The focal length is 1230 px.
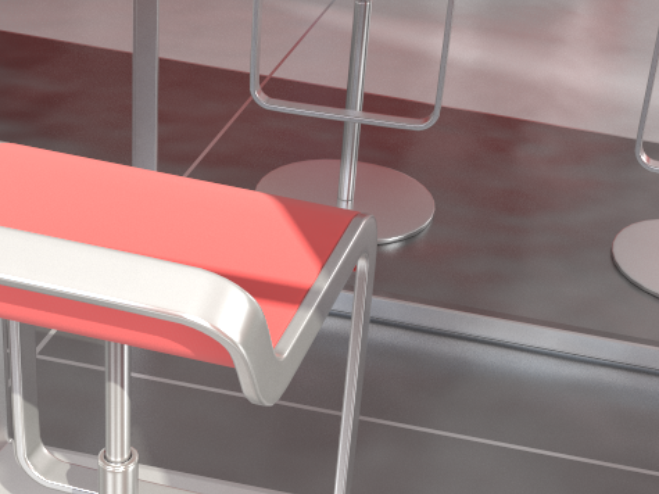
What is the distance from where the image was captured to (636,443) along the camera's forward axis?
6.99 feet

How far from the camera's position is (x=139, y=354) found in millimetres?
2274

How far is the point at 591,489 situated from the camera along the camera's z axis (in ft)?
6.61

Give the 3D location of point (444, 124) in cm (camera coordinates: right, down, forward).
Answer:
(31, -33, 333)

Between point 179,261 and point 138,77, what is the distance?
1.27 meters

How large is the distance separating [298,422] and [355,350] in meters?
0.84

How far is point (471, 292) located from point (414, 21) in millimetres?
1752

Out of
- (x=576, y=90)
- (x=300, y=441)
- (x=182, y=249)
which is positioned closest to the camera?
(x=182, y=249)

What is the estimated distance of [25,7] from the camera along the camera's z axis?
3860 millimetres

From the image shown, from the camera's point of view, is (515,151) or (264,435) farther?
(515,151)

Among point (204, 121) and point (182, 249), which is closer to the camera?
point (182, 249)

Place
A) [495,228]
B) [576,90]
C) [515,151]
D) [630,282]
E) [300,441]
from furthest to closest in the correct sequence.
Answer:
[576,90], [515,151], [495,228], [630,282], [300,441]

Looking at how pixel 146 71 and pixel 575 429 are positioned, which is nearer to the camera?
pixel 575 429

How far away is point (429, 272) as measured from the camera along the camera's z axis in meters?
2.61

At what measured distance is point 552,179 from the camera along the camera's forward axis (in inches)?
121

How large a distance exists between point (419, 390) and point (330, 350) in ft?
0.65

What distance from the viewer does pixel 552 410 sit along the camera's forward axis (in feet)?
7.22

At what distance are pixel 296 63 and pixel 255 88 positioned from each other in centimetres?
109

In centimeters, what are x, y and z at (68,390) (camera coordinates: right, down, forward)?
(-44, 24, 217)

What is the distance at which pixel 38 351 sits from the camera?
2.26m

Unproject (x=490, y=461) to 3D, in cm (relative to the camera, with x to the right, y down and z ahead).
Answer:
(27, 36, 206)

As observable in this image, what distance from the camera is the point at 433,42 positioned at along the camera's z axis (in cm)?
391

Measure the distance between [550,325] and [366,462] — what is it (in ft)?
1.78
